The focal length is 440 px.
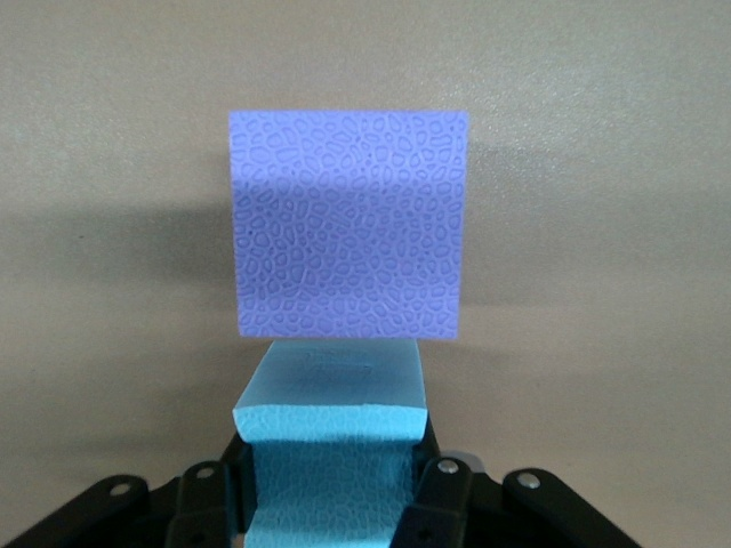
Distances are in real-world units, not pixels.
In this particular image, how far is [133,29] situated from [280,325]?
0.128 metres

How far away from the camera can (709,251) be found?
17.3cm

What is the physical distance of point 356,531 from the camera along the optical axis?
132mm

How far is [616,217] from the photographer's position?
0.561ft

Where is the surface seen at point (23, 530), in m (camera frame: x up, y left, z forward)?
(-0.118, 0.160, 0.204)

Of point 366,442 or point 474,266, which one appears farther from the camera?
point 474,266

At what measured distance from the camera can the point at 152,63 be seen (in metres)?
0.163

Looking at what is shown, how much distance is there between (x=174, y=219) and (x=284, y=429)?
9.7 cm

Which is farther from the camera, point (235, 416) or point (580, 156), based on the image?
point (580, 156)

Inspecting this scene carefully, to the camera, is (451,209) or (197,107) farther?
(197,107)

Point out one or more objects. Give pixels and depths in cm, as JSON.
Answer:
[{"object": "purple block", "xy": [348, 223], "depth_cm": 11.2}, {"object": "blue block", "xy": [331, 440], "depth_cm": 12.8}]

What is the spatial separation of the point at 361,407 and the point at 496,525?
0.146ft

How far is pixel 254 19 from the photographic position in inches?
6.25

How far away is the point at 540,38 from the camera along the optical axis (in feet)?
0.520

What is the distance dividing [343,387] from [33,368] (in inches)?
5.78

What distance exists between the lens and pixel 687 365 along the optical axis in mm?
183

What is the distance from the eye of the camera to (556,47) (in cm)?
15.9

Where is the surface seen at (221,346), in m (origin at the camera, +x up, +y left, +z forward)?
(-0.030, 0.062, 0.185)
